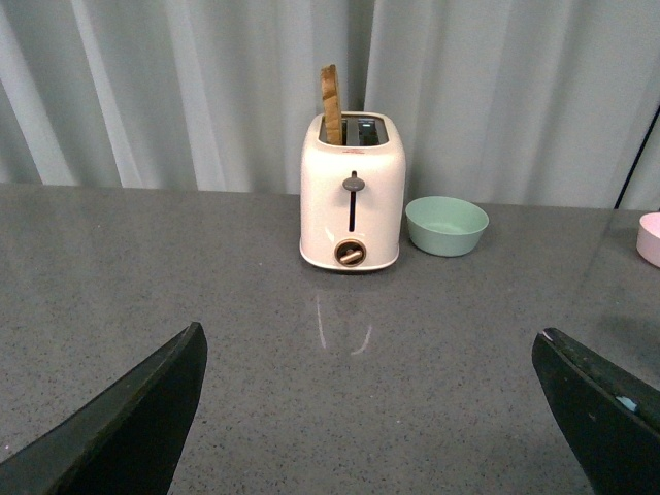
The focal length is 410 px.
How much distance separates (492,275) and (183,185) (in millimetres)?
581

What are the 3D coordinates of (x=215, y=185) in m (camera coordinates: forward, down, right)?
(0.762, -0.126, -0.212)

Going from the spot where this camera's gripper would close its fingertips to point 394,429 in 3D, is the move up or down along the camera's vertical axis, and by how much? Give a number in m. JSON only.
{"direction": "down", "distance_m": 0.130}

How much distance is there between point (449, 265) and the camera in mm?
576

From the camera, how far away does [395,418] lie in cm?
36.3

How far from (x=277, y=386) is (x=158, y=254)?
307 mm

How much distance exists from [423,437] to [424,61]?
54.5 centimetres

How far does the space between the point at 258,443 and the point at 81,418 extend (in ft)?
0.988

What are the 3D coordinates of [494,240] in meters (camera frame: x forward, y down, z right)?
(0.642, -0.020, 0.258)

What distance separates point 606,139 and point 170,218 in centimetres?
73.6

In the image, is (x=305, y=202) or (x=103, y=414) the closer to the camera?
(x=103, y=414)

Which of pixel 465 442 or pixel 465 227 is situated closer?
pixel 465 442

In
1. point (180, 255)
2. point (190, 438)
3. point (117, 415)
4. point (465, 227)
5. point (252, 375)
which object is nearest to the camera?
point (117, 415)

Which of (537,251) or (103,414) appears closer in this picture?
(103,414)

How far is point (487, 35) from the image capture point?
59.2 cm

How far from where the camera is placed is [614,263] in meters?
0.591

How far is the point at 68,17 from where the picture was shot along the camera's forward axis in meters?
0.622

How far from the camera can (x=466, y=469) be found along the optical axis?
323 mm

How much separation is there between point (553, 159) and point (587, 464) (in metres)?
0.737

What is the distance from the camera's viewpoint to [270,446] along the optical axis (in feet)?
1.109

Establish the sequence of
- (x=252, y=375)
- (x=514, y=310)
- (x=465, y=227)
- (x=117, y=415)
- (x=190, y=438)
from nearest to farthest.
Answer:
(x=117, y=415) → (x=190, y=438) → (x=252, y=375) → (x=514, y=310) → (x=465, y=227)

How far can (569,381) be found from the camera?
86 millimetres

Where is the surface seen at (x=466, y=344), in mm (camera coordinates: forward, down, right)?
(442, 99, 147)

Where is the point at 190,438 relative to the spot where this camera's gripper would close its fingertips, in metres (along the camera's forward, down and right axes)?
(0.241, 0.134, -0.126)

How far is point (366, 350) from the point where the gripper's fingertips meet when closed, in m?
0.342

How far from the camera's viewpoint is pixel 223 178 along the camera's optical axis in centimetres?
74.2

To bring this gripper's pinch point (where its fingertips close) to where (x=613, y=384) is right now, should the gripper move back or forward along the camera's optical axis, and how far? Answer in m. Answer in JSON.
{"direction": "back", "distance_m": 0.026}
